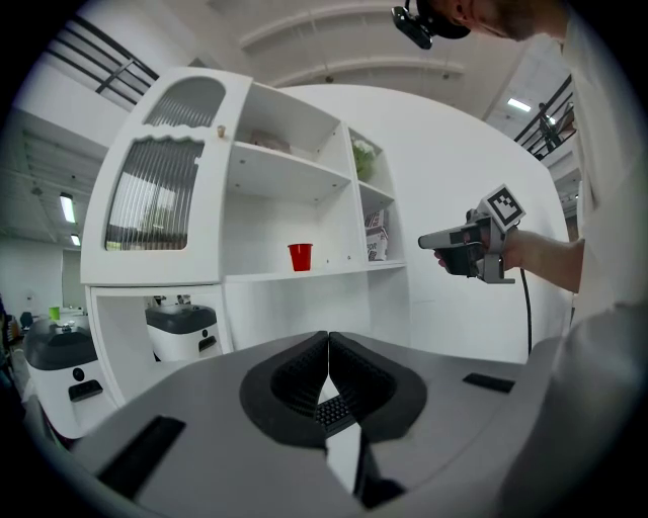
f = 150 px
| nearer of the point at (212, 199) and the point at (354, 219) | point at (212, 199) |
| nearer item, the point at (374, 122) vs the point at (304, 354) | point at (304, 354) |
| distance from camera to the point at (419, 128) (cm) | 68 |
| the point at (242, 292) depth estimate (cm) | 113 |
| depth at the point at (397, 209) (cm) | 67 |
